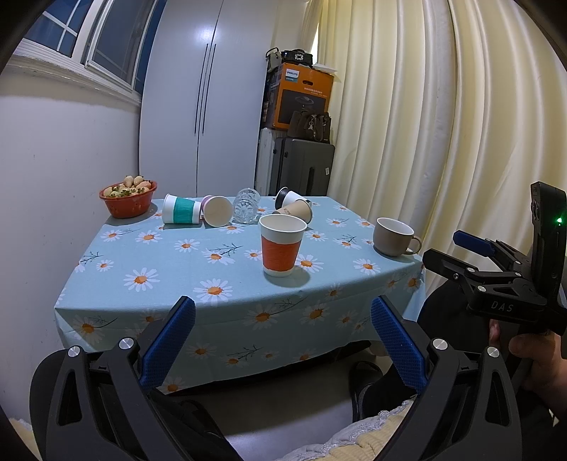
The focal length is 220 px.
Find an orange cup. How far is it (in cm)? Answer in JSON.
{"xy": [278, 247], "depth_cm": 34.2}
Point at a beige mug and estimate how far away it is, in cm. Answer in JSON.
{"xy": [392, 235], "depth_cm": 45.5}
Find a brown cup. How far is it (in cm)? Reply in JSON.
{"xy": [298, 209], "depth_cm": 54.1}
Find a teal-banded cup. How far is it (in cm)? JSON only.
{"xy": [180, 210], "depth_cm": 47.3}
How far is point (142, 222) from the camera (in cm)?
48.5
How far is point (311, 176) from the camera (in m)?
1.496
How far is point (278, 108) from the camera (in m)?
1.407
